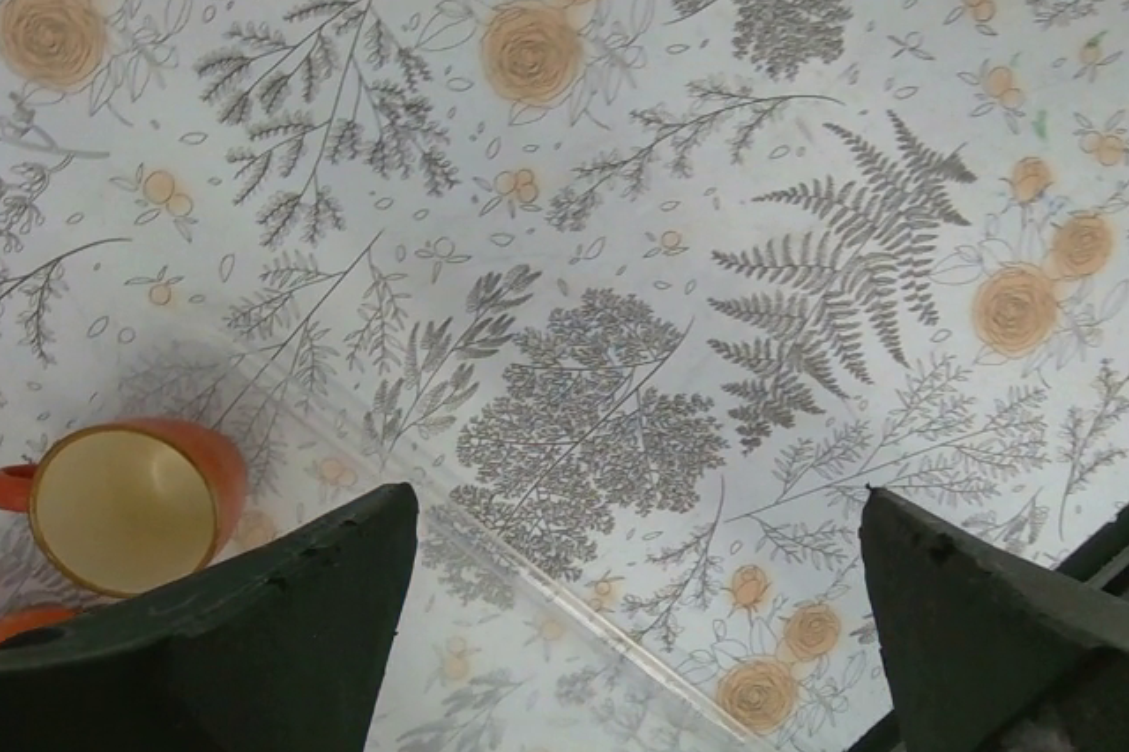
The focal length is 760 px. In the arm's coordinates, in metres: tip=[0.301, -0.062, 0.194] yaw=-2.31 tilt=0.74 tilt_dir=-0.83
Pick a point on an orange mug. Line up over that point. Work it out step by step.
Orange mug: at (127, 496)
Going straight down, the gripper lands at: (603, 394)
Error right in the image ≈ -0.171 m
Error up in the image ≈ -0.027 m
Image right, in the arm's axes = (cos(yaw), sin(yaw)) = (cos(-2.31), sin(-2.31)) = (-0.674, -0.739)
Image up, in the arm's axes = (-sin(yaw), cos(yaw)) = (0.739, -0.674)
Move = error right · image right + error up · image up = -0.171 · (-0.674, -0.739) + (-0.027) · (0.739, -0.674) = (0.095, 0.145) m
Target = tip + move = (0.301, -0.062) + (0.095, 0.145) = (0.396, 0.083) m
Length of the move = √(0.095² + 0.145²) = 0.173 m
Lined up already (within 0.02 m)? 0.173 ≥ 0.02, so no
